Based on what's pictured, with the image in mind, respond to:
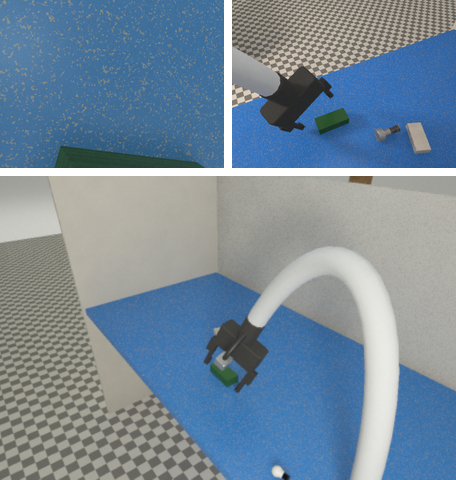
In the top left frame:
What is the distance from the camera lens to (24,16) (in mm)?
132

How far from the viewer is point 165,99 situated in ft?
0.56

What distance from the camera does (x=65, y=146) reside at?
153mm

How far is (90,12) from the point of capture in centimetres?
14.4

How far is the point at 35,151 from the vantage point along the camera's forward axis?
14.7 cm

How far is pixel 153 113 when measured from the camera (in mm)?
170

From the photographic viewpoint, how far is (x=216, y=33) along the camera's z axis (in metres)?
0.18

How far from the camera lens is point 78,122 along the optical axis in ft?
0.50

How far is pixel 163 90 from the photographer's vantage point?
0.17 m
